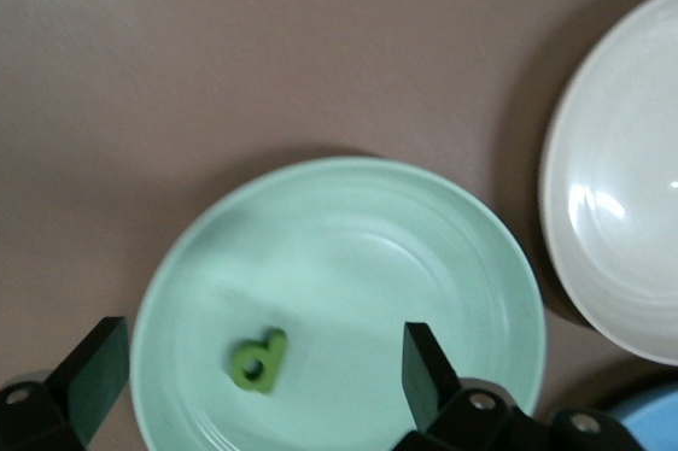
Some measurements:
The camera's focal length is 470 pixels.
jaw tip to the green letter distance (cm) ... 7.8
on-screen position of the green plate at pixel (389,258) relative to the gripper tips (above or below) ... above
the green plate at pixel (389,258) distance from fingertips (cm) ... 9.4
